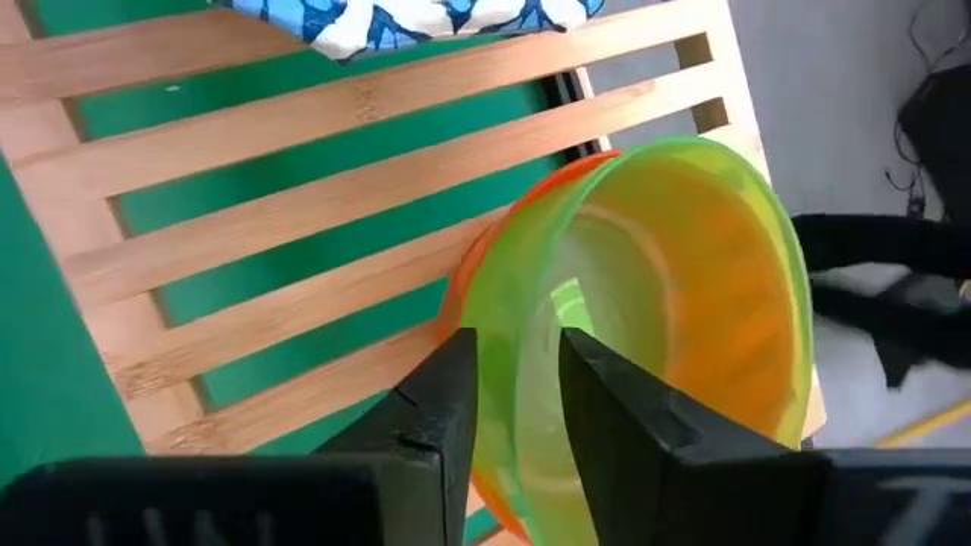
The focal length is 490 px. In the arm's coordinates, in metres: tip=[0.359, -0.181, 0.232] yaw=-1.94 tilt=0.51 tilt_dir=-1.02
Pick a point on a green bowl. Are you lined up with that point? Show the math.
Green bowl: pixel (685, 304)
Going straight down, the gripper lands at: (458, 336)
Offset right in the picture ≈ 0.079 m
Offset up in the picture ≈ 0.010 m
Picture right, in the arm's axes = (cos(yaw), sin(yaw)) = (cos(-1.94), sin(-1.94)) = (-0.361, -0.933)
Picture up, in the arm's axes = (-sin(yaw), cos(yaw)) = (0.933, -0.361)
Move = offset right · picture right + offset up · picture up = 0.079 · (-0.361, -0.933) + 0.010 · (0.933, -0.361) = (-0.019, -0.077) m
Goal = tip + move = (0.359, -0.181) + (-0.019, -0.077) = (0.340, -0.258) m
Length of the move = √((-0.019)² + (-0.077)²) = 0.079 m
Lined up (within 0.02 m)? 0.079 ≥ 0.02, so no
